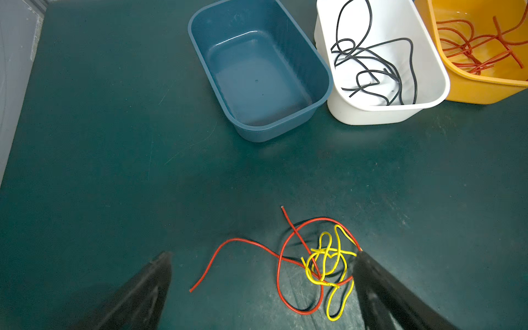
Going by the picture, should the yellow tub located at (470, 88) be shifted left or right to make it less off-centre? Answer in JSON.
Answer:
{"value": "left"}
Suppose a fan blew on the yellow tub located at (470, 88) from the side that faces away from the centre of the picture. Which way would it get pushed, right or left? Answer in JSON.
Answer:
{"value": "left"}
